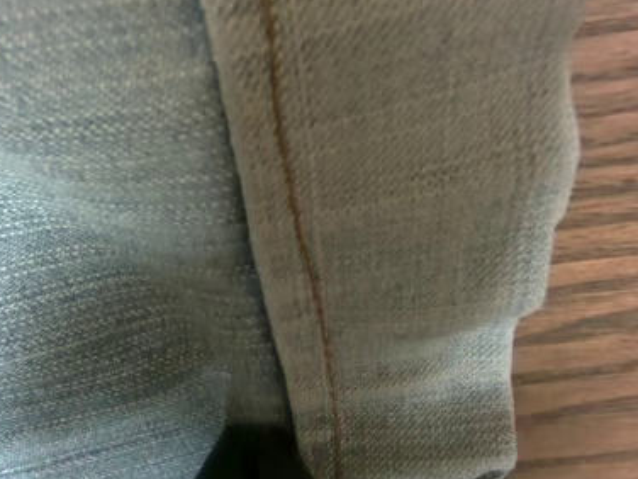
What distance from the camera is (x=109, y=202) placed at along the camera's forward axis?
0.069 meters

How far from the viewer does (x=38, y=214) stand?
7.0cm

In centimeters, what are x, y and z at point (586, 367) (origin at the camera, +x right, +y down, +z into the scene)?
(4.2, 2.0, 9.1)

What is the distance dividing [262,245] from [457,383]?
3.8 centimetres

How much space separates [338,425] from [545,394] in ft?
0.111

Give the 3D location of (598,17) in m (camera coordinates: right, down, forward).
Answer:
(0.034, -0.027, 0.073)

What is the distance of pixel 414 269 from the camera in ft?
0.249

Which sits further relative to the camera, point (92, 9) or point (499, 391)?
point (499, 391)

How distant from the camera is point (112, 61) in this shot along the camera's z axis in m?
0.061

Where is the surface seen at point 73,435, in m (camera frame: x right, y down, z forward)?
(-0.039, 0.031, 0.082)

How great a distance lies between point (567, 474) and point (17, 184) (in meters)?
0.099

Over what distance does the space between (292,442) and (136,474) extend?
2.7 cm

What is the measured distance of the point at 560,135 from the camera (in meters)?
0.072

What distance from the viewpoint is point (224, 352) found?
0.262 ft

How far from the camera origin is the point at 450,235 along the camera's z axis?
0.245ft

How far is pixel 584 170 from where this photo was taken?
8.0 centimetres

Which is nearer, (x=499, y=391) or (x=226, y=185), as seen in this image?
(x=226, y=185)

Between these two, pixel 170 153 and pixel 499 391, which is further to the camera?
pixel 499 391

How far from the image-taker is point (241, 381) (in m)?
0.082
